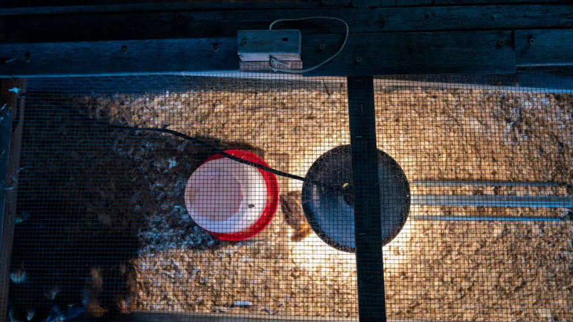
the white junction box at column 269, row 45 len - 15 centimetres.
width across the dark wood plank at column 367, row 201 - 6 centimetres.
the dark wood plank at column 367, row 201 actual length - 56 centimetres.
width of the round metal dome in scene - 28 centimetres.
